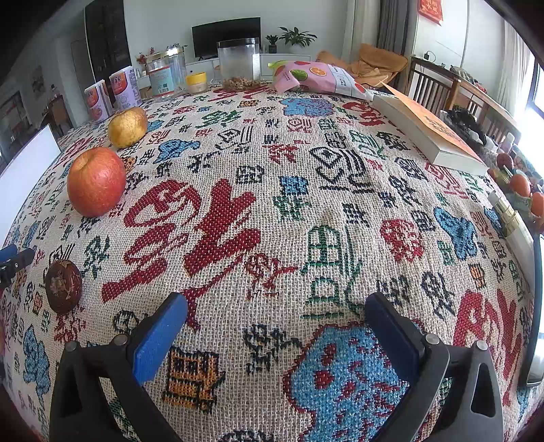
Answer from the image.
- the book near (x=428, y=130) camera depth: 20.1 cm
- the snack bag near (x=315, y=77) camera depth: 29.7 cm
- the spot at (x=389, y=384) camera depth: 7.8 cm
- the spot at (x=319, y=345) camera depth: 9.5 cm
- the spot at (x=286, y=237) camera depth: 13.6 cm
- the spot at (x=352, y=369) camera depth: 8.6 cm
